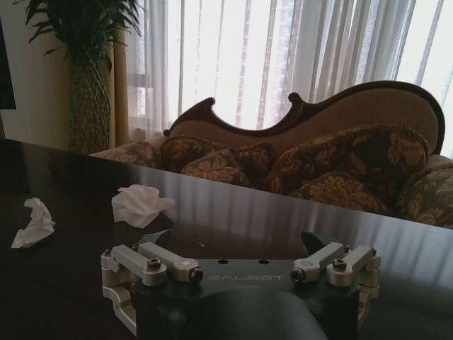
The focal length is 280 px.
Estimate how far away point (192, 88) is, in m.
2.471
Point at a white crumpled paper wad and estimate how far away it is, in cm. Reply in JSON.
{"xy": [141, 205], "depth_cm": 42.4}
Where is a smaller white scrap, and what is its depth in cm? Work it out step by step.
Pixel: (31, 223)
Edge pixels: (30, 247), (43, 203)
Size in the image = √((43 - 30)² + (247 - 203)²) = 46 px
Real size ≈ 6.2 cm
Distance from the camera = focal length × real size / size in the image = 280 × 6.2 / 46 = 37.7 cm
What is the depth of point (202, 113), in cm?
188.3
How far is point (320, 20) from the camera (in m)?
2.002
